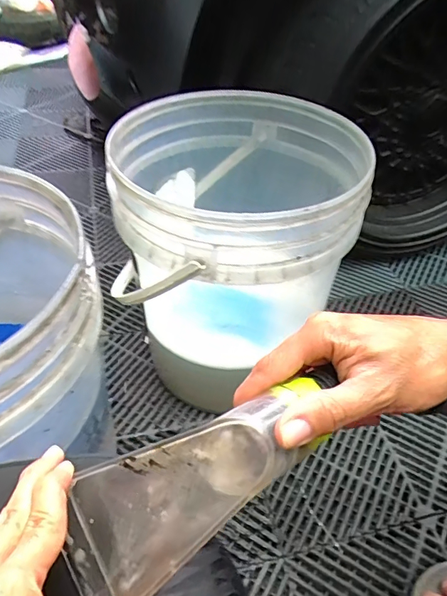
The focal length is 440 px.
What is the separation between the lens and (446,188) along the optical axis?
0.94 metres

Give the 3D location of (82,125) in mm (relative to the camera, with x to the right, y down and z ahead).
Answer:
(-432, -530, 1343)

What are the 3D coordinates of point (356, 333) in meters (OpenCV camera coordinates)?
(0.081, 0.021, 0.264)

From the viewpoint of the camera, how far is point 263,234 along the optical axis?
1.351ft

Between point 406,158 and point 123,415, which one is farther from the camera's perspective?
point 406,158

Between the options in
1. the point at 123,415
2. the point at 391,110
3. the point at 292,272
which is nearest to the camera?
the point at 292,272

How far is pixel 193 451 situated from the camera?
243 millimetres

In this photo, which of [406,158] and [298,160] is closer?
[298,160]

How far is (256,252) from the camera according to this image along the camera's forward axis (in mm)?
428

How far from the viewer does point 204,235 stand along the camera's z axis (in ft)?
1.35

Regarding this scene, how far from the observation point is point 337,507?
590 mm

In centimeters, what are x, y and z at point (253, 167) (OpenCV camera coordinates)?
(4.4, -19.5, 65.4)

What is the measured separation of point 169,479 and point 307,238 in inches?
10.65

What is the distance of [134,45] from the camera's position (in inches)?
30.39

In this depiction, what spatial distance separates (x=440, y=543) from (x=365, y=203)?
0.44 meters

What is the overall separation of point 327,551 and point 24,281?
508 mm

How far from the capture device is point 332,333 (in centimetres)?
26.4

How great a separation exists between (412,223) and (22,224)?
762 mm

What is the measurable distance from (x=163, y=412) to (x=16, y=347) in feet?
1.37

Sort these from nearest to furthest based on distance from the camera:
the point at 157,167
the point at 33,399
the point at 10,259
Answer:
the point at 33,399
the point at 10,259
the point at 157,167

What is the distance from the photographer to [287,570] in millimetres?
533

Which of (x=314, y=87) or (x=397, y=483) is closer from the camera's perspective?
(x=397, y=483)

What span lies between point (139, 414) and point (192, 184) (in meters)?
0.36
